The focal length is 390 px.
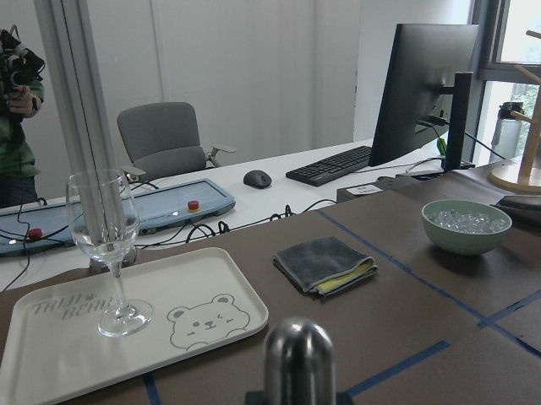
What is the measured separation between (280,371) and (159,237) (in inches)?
34.46

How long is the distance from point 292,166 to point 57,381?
111.7 centimetres

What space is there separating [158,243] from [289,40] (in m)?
2.144

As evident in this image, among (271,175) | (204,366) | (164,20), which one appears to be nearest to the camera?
(204,366)

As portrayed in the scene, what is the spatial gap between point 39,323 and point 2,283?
37.4cm

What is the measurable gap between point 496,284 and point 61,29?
0.690m

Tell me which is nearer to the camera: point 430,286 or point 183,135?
point 430,286

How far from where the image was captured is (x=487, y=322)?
1.612 feet

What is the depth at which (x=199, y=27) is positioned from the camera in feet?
8.152

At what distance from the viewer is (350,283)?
22.52 inches

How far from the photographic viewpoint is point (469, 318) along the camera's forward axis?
50.0 centimetres

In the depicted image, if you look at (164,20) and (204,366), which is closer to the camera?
(204,366)

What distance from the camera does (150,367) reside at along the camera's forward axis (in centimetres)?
43.6

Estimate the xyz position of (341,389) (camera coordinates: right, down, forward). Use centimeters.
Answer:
(7.3, 19.2, 40.8)

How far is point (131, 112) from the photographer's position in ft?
6.752

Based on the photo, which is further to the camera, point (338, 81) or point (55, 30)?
point (338, 81)

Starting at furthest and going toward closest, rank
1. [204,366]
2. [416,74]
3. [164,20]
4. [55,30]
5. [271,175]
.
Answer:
[164,20]
[271,175]
[416,74]
[55,30]
[204,366]

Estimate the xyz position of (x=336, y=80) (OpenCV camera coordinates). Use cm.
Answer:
(39.8, -76.3, 240.9)

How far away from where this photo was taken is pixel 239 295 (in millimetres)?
560

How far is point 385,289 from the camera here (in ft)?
1.846

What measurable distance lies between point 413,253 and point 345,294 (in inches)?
6.66

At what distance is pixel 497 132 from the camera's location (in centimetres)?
122.2

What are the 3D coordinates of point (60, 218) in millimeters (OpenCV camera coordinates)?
(-552, 37, 1031)
